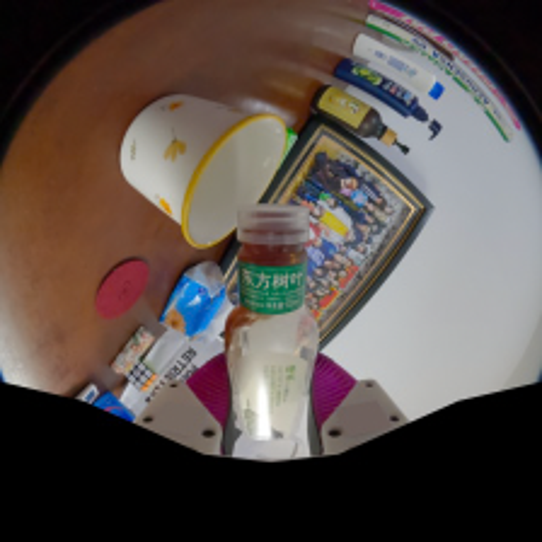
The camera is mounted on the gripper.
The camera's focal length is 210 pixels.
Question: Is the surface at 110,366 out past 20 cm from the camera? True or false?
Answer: True.

